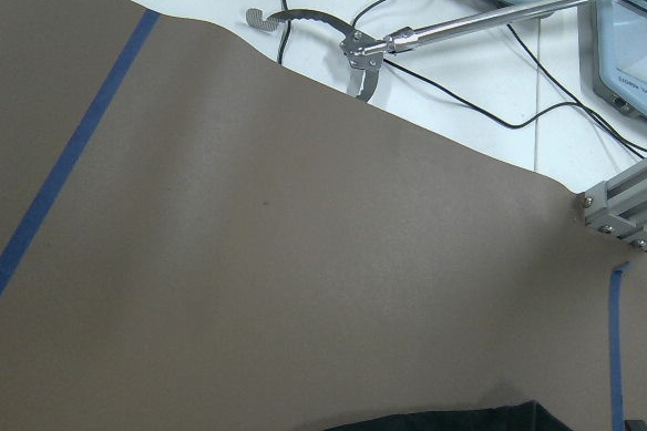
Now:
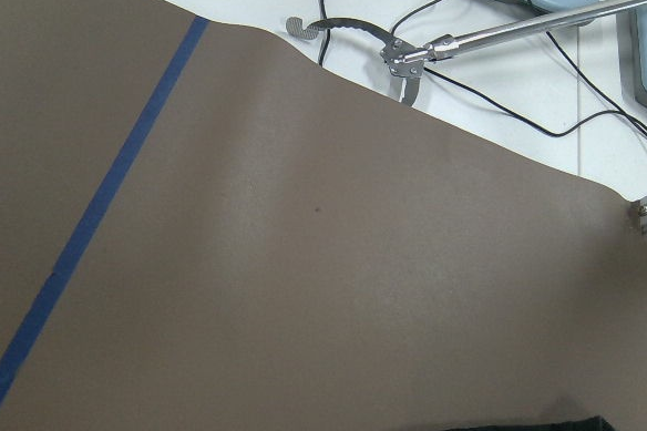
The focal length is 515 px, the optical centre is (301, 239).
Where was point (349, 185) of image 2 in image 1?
[298, 179]
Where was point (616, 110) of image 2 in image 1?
[574, 102]
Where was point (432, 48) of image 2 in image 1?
[392, 40]
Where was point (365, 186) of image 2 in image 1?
[313, 180]
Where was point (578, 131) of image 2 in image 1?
[536, 122]
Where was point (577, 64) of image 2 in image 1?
[537, 56]
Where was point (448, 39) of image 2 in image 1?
[407, 31]
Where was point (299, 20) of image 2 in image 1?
[259, 11]
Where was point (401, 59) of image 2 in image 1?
[361, 51]
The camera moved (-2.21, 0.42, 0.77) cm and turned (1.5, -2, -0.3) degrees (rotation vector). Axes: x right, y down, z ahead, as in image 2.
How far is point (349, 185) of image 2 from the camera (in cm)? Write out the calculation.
Same point in image 1: (298, 179)
Lens distortion: small
Corrected for the turn = (298, 179) rotated by (-1.5, 2, 0.3) degrees = (316, 193)
Parallax in x = 316 - 349 = -33 px
Pixels from centre = 316 - 301 = 15 px
Depth = (focal length * move right - pixels from centre * move ahead) / parallax = (515 * (-2.21) - 15 * 0.77) / (-33) = (-1138.15 - 11.55) / (-33) = -1149.7 / (-33) = 34.8 cm
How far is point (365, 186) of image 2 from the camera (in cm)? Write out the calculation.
Same point in image 1: (313, 180)
Lens distortion: small
Corrected for the turn = (313, 180) rotated by (-1.5, 2, 0.3) degrees = (331, 194)
Parallax in x = 331 - 365 = -34 px
Pixels from centre = 331 - 301 = 30 px
Depth = (focal length * move right - pixels from centre * move ahead) / parallax = (515 * (-2.21) - 30 * 0.77) / (-34) = (-1138.15 - 23.1) / (-34) = -1161.25 / (-34) = 34.2 cm
